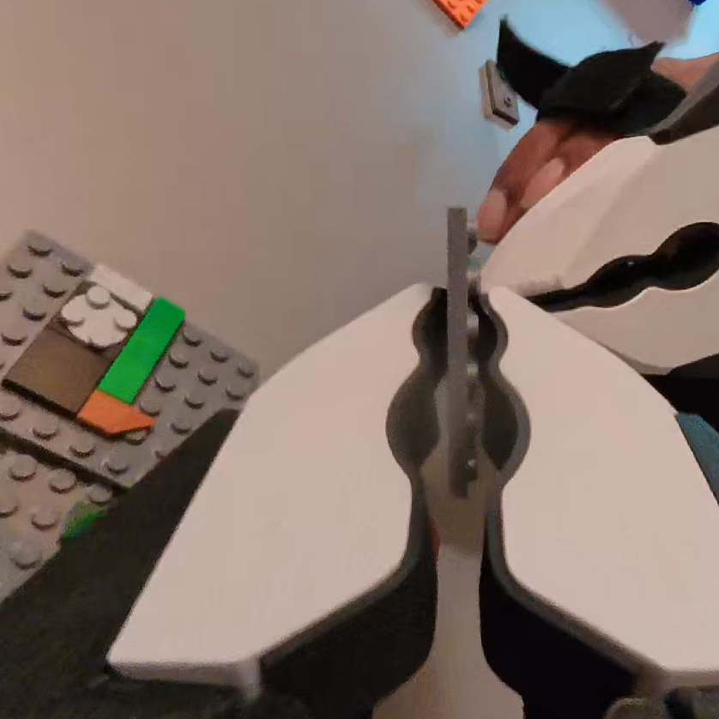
| more distant: pixel (x=364, y=558) or pixel (x=706, y=314) | pixel (x=706, y=314) |
| more distant: pixel (x=662, y=129) or pixel (x=313, y=558) | pixel (x=662, y=129) |
| more distant: pixel (x=281, y=576) or pixel (x=405, y=347) | pixel (x=405, y=347) |
| depth reading for pixel (x=393, y=617) | 0.071 meters |
| pixel (x=281, y=576) distance from pixel (x=405, y=347) | 0.044 meters |
